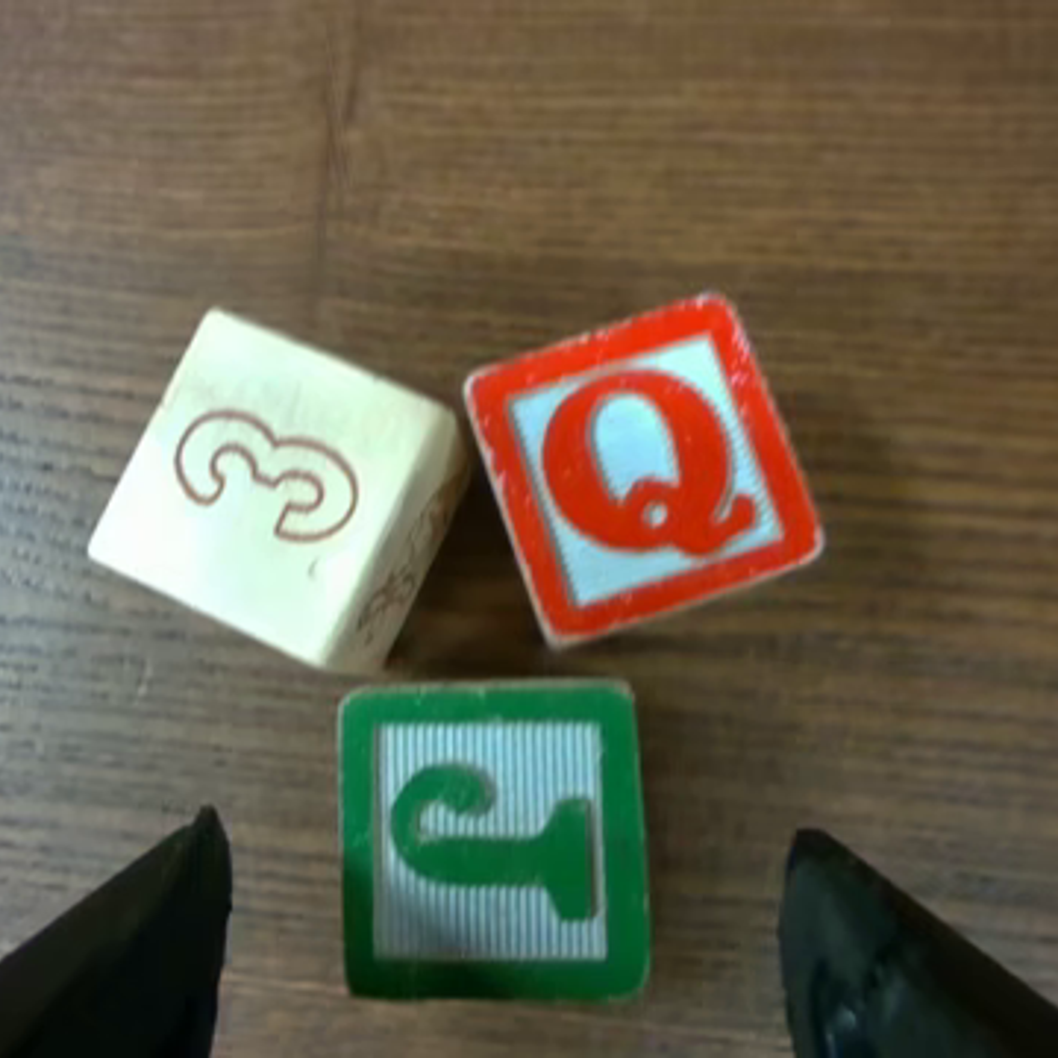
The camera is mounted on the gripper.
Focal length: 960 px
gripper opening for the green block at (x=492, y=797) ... 3 cm
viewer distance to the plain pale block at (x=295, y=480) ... 10 cm
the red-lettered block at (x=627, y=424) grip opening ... 3 cm
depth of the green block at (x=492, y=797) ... 9 cm
